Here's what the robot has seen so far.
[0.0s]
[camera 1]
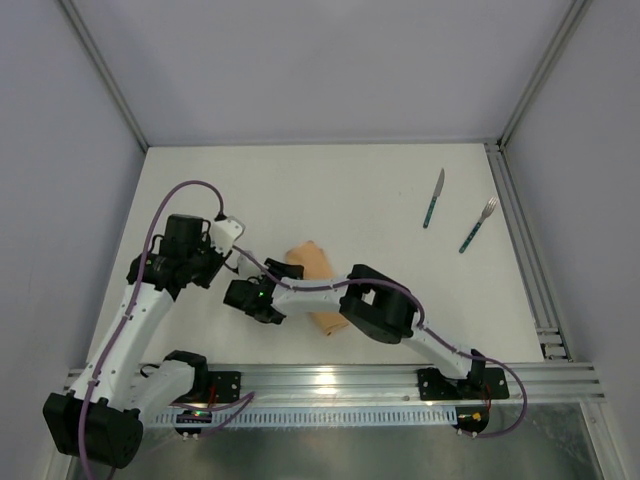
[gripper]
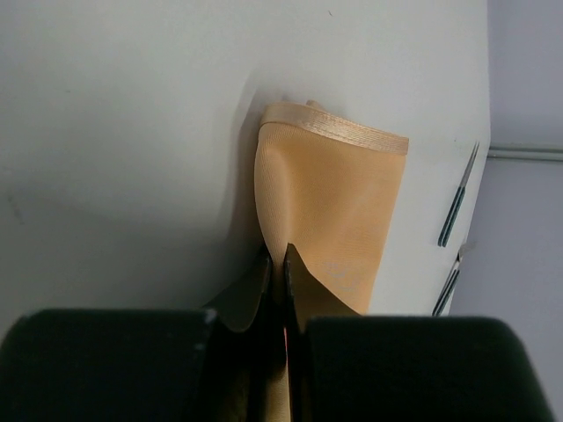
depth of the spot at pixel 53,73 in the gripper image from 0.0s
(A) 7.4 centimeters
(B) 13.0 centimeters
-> A
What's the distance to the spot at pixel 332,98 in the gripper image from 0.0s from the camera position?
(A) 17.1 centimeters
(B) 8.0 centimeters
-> A
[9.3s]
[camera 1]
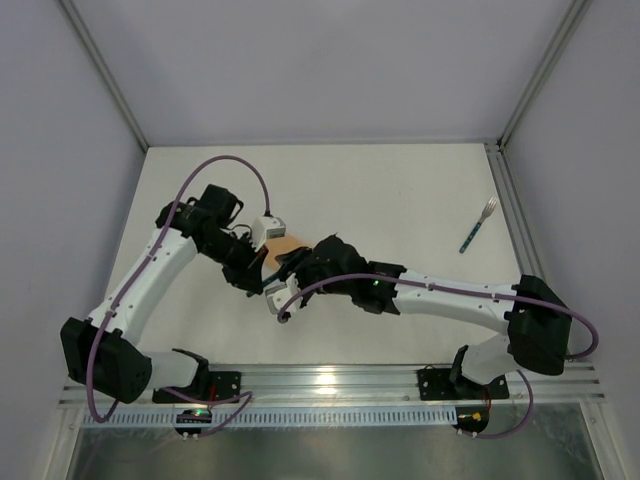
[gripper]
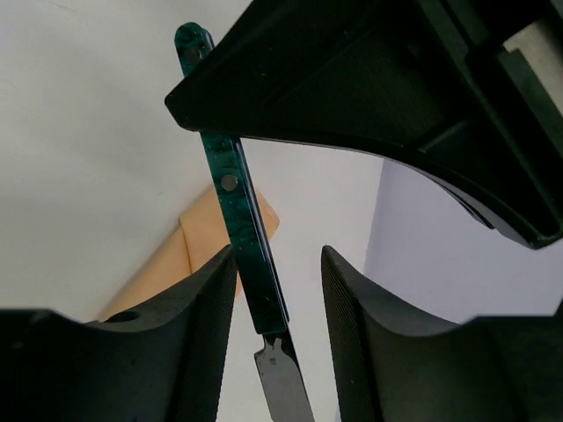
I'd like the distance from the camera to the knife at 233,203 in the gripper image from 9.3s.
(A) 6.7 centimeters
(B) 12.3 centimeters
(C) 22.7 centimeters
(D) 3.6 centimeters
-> B
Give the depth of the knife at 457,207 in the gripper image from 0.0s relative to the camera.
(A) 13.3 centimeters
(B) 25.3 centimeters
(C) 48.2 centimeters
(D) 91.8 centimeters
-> C
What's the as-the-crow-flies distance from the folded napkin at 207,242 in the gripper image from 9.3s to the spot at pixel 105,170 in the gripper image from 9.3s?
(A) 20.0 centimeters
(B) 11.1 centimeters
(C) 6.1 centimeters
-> B
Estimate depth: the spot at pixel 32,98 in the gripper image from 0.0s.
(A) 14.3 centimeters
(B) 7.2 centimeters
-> B
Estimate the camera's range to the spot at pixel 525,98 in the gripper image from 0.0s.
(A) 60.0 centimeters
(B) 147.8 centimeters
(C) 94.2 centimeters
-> A
